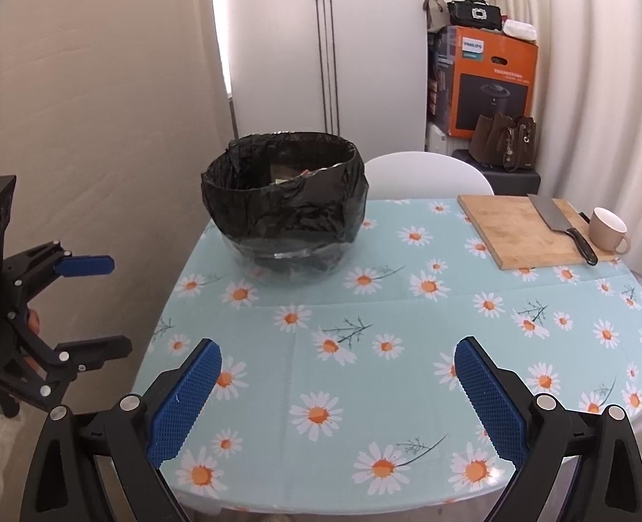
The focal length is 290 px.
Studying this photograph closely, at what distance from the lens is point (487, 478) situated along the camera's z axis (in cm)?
21.3

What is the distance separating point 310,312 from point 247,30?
138.9cm

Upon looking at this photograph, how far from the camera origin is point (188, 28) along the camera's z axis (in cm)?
73.4

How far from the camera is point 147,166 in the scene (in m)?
0.66

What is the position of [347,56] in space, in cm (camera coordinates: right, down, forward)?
(11.9, -98.0, 116.1)

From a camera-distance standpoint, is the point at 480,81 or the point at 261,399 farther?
the point at 480,81

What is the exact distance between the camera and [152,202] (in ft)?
2.30

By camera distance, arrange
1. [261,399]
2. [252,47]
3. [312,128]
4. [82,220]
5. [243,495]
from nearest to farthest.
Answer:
[243,495] < [261,399] < [82,220] < [252,47] < [312,128]

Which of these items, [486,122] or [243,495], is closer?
[243,495]

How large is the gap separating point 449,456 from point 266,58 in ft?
5.14

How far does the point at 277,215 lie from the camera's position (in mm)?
353

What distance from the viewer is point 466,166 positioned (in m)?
0.68

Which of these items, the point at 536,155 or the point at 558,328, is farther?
the point at 536,155

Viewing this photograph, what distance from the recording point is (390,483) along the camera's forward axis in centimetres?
23.5

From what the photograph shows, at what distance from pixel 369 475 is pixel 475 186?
26.79 inches

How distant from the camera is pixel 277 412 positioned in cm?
31.3

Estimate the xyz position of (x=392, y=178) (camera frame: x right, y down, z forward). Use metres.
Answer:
(0.180, -0.209, 0.711)

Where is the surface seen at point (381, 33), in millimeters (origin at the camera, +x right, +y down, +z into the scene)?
(274, -1086, 1070)

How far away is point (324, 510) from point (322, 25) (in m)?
1.60

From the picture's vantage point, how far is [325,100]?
1.31 m

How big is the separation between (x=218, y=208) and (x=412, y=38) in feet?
4.42

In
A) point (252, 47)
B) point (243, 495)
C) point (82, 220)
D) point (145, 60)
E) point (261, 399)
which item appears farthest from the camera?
point (252, 47)

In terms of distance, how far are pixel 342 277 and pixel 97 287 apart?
51.2 centimetres
